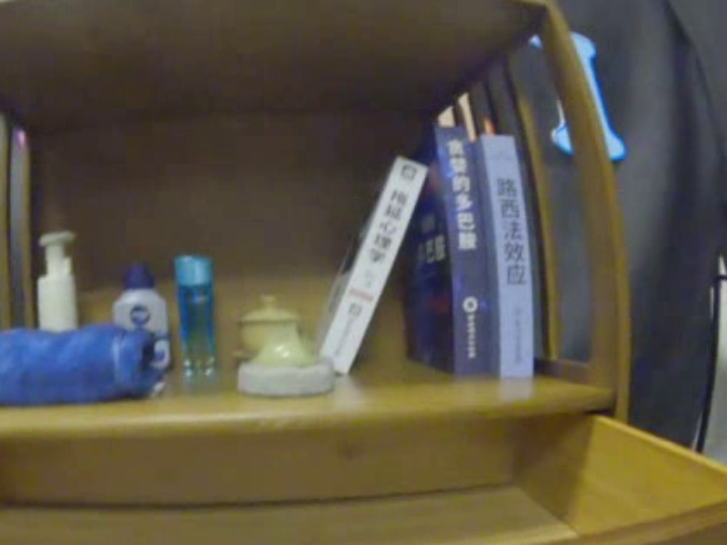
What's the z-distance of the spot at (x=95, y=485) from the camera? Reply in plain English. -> The spot at (x=95, y=485) sits about 15.8 inches away.
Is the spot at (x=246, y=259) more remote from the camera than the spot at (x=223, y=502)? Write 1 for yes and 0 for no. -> 1
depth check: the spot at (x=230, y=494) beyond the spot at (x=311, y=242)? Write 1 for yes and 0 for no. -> 0
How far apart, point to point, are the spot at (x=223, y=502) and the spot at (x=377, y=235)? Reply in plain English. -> My estimate is 12.6 inches.
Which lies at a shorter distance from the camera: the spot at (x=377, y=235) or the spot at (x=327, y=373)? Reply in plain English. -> Closer: the spot at (x=327, y=373)
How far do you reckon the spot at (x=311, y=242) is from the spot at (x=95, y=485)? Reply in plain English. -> I'd say 16.9 inches.
